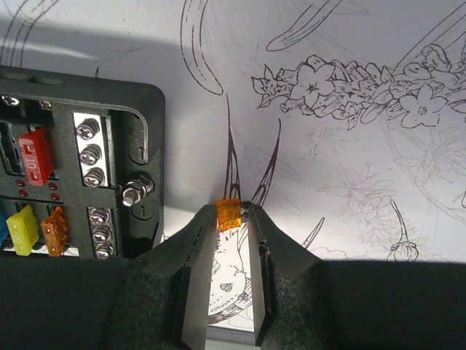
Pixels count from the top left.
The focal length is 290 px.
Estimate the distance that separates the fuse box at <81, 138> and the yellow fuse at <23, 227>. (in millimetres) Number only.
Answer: 48
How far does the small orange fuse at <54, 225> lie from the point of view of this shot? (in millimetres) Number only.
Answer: 115
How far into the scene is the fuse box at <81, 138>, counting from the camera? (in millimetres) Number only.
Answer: 101
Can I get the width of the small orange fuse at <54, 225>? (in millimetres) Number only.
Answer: 10
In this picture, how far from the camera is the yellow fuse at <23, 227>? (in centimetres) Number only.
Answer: 11.4
